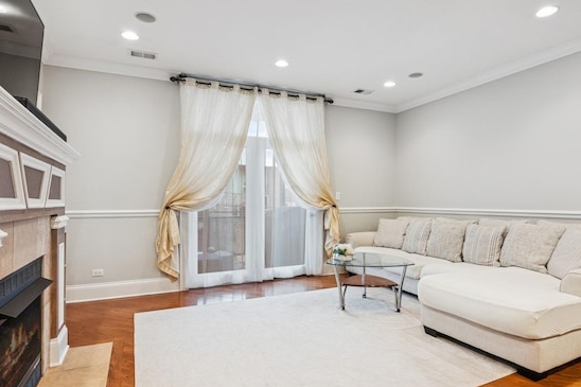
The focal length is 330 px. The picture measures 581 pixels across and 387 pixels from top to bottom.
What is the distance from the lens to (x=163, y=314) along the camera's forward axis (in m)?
3.27

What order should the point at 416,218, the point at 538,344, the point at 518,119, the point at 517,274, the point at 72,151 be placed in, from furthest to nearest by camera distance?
the point at 416,218 > the point at 518,119 > the point at 517,274 > the point at 72,151 > the point at 538,344

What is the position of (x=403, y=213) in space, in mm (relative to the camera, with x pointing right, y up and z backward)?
(1897, -344, -5539)

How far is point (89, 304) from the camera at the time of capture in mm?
3580

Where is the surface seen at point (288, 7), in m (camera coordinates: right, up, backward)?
(-0.01, 1.55, -2.84)

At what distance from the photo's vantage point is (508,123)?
3982mm

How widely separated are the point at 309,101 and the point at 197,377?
3944mm

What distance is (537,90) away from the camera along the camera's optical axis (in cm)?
370

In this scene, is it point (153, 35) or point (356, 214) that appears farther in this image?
point (356, 214)

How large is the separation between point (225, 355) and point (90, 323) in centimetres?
150

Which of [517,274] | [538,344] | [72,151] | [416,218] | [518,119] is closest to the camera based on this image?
[538,344]

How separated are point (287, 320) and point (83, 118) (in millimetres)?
3199

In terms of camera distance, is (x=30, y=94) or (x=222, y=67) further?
(x=222, y=67)

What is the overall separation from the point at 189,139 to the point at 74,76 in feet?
4.53

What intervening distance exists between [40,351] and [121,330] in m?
0.83

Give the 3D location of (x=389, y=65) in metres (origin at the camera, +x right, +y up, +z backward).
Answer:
(1.18, 1.53, -4.00)

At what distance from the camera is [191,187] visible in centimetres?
417

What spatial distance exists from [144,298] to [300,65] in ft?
10.8

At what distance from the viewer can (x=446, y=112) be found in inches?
189

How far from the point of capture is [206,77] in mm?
4382

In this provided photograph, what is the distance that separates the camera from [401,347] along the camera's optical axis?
8.19 ft

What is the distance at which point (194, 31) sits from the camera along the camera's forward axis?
322cm

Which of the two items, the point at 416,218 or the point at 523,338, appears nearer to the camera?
the point at 523,338
